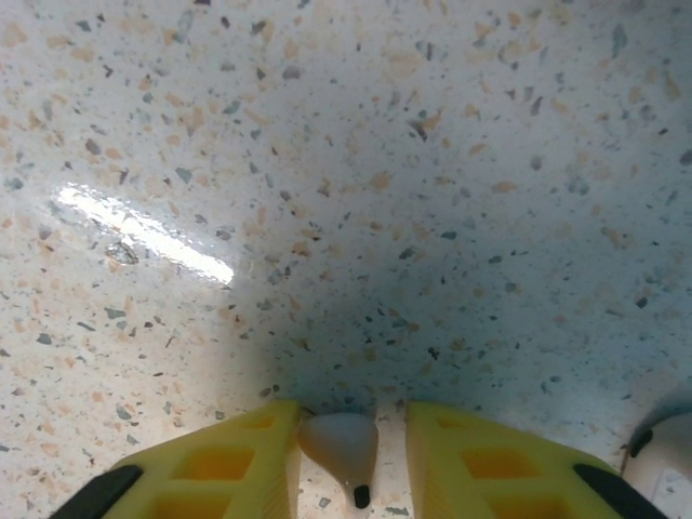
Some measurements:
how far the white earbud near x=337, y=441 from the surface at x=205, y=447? Approx. 1.0 inches.
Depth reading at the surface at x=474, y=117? Approx. 2.7 inches.
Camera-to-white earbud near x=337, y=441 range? Approx. 3.3 inches.
